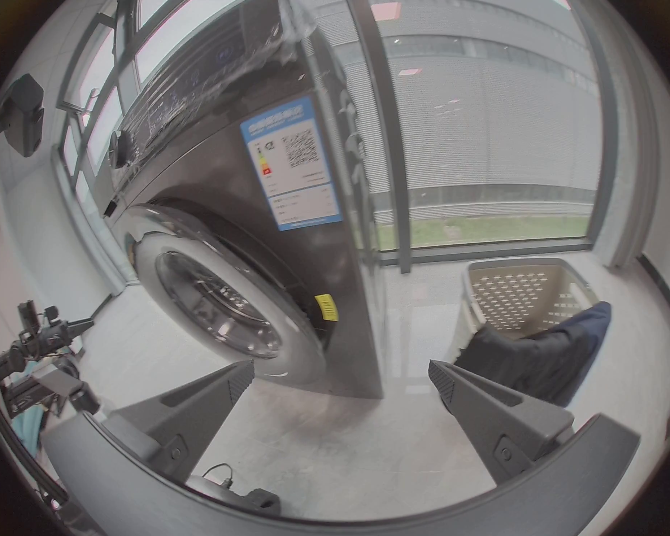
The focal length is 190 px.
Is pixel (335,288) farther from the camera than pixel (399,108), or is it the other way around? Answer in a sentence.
Pixel (399,108) is the more distant one.
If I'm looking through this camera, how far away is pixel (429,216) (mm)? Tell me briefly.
Roughly 915 millimetres.
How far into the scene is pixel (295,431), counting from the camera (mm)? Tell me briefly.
About 486 millimetres from the camera.
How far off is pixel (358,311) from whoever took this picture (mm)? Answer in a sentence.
The camera is 248 millimetres from pixel (358,311).
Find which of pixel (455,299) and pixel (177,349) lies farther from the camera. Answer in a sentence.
That's pixel (177,349).
